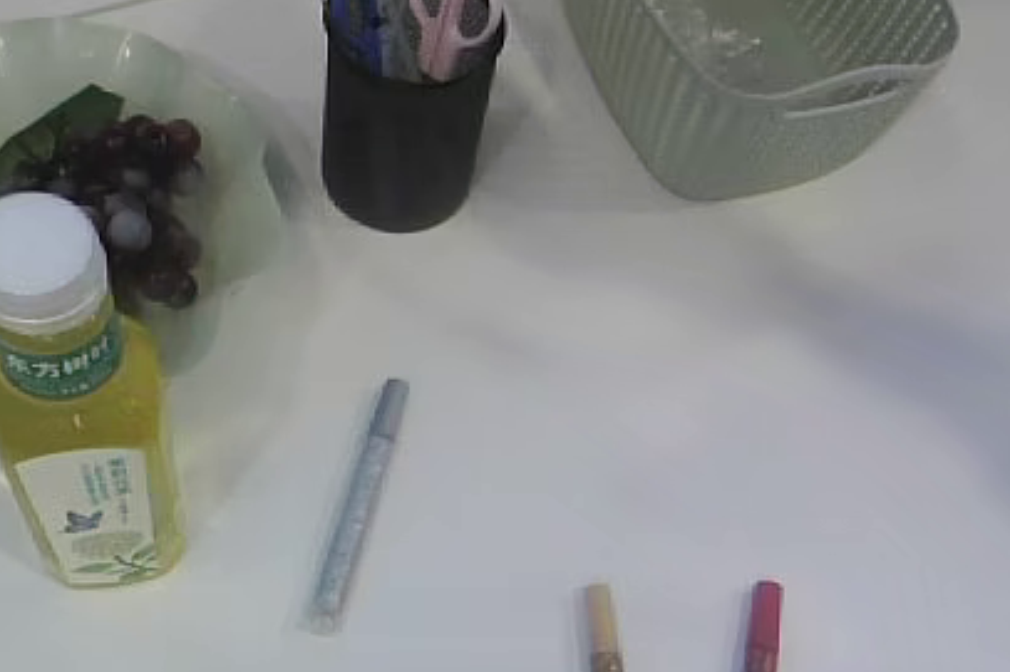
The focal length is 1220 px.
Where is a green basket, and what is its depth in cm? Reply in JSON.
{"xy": [750, 60], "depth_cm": 69.5}
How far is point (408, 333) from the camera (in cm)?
59.9
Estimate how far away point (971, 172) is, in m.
0.68
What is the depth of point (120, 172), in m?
0.55
